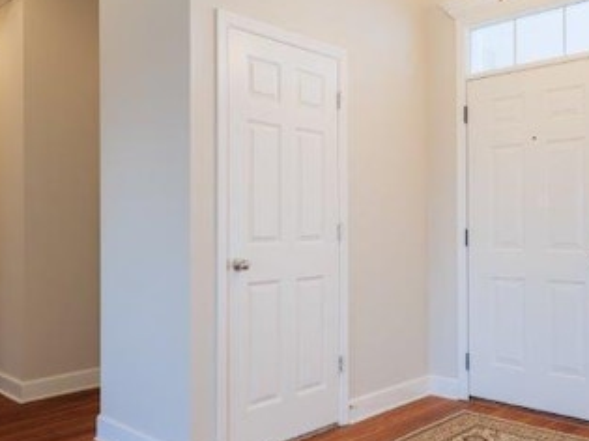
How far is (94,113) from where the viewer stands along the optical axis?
463 centimetres

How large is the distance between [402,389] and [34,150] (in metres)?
2.94

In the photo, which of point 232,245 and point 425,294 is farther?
point 425,294

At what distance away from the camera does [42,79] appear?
14.3ft

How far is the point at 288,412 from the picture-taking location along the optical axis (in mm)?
3245

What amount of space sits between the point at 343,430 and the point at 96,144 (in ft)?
8.95

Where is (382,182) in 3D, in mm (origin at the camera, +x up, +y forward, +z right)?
(240, 3832, 557)

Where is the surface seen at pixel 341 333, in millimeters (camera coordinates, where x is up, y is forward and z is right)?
(-649, 3526, 275)

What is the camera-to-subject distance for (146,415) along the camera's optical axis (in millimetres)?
3095

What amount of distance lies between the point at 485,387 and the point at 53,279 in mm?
2995

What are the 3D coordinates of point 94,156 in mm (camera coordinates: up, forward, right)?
(470, 4646, -1445)

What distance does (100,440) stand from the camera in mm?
3395

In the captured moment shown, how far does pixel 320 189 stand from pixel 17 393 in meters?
2.51

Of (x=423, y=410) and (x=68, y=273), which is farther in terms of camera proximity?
(x=68, y=273)

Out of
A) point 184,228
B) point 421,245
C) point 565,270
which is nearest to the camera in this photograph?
point 184,228

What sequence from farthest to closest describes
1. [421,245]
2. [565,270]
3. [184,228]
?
1. [421,245]
2. [565,270]
3. [184,228]

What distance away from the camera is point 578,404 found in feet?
11.2

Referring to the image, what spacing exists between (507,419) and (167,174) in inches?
92.4

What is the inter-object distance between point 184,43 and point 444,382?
268cm

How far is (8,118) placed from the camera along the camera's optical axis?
4.47m

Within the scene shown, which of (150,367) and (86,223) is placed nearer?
(150,367)

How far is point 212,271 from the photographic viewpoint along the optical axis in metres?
2.92

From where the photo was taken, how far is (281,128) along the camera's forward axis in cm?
323
